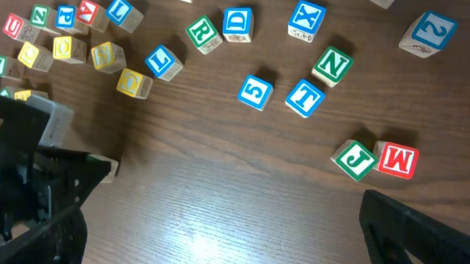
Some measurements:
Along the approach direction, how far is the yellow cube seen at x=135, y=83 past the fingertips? The fingertips would draw level with the yellow cube seen at x=135, y=83 after a forward move of 25.4 cm.
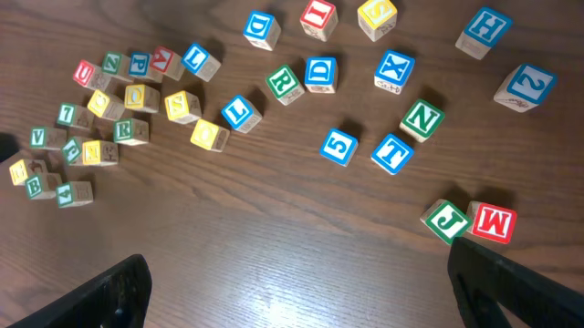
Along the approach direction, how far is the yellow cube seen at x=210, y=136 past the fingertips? The fingertips would draw level with the yellow cube seen at x=210, y=136 after a forward move of 25.5 cm.
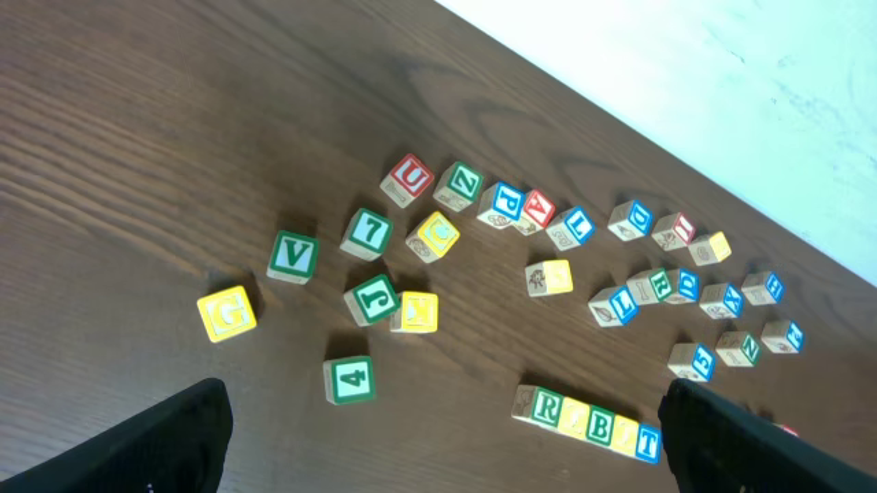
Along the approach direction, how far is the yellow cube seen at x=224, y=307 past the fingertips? The fingertips would draw level with the yellow cube seen at x=224, y=307 after a forward move of 17.8 cm.
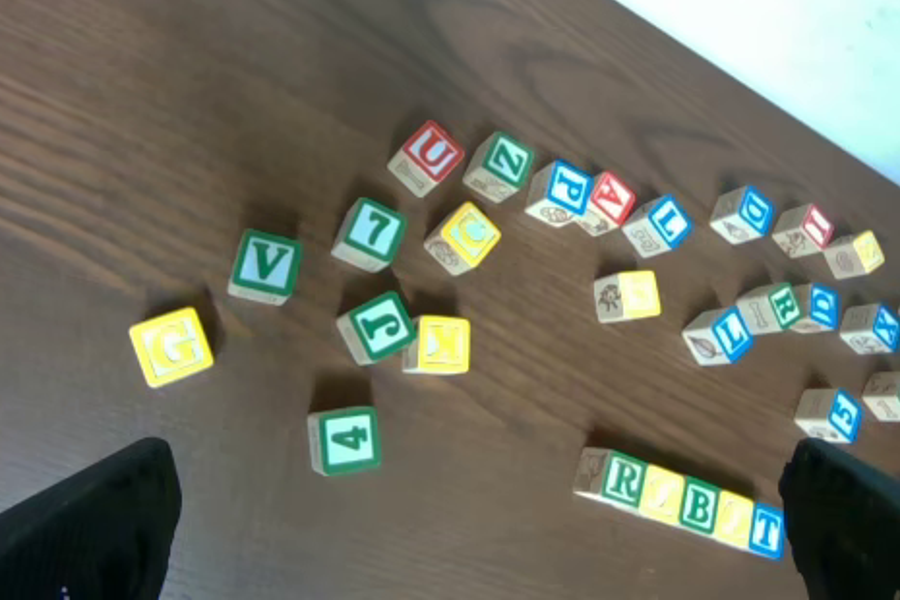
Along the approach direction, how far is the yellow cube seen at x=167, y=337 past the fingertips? The fingertips would draw level with the yellow cube seen at x=167, y=337 after a forward move of 17.8 cm.
